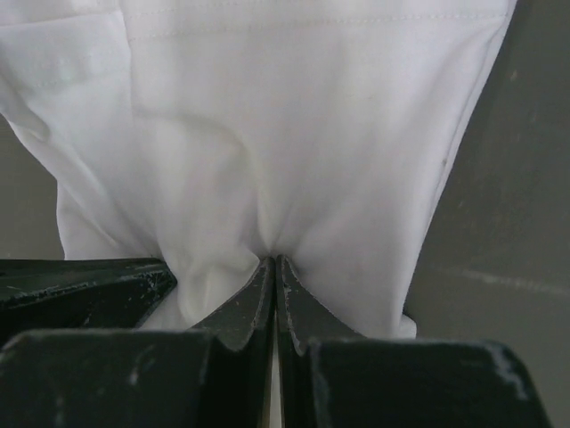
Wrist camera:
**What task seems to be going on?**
Folding or handling fabric

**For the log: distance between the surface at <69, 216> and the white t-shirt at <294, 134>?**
Approximately 4.8 inches.

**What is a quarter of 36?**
A quarter of 36 is 9.

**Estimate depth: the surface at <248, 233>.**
Approximately 5.8 inches.

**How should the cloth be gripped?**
Pinch it gently and lift slowly so it doesn't snag or bunch up.

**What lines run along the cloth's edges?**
Stitched seams

